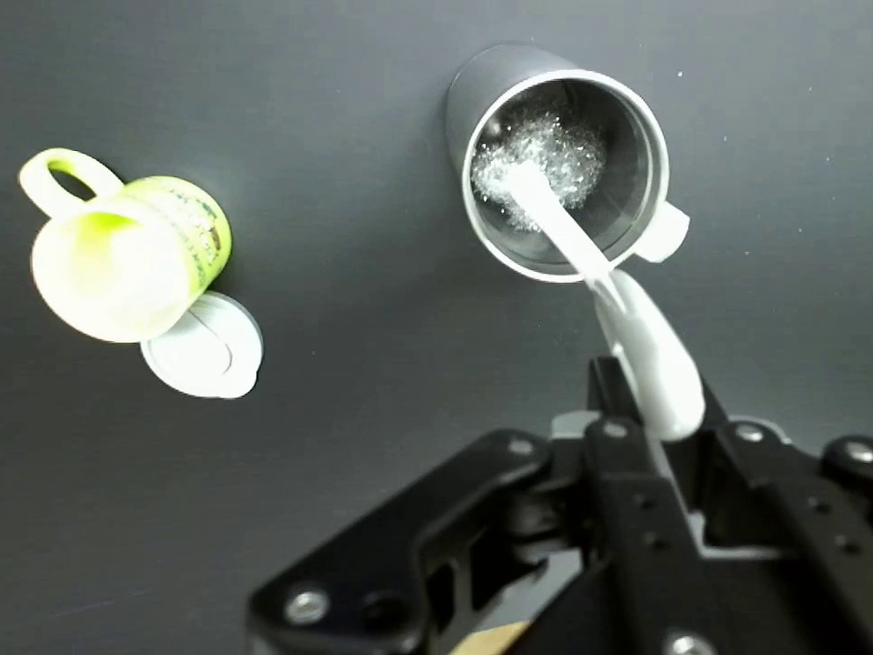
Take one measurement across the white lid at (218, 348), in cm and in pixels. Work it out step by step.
Physical span ≈ 8.6 cm
Edge pixels: (171, 386), (255, 320)
Span in pixels = √((255 − 171)² + (386 − 320)²) = 107 px
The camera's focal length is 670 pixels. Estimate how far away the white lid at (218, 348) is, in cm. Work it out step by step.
Depth = focal length × physical span ÷ span in pixels = 670 × 8.6 ÷ 107 = 53.9 cm
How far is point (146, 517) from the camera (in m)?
0.577
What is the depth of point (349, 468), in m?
0.581
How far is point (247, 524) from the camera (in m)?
0.592
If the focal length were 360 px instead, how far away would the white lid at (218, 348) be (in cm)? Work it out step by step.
Depth = focal length × physical span ÷ span in pixels = 360 × 8.6 ÷ 107 = 28.9 cm
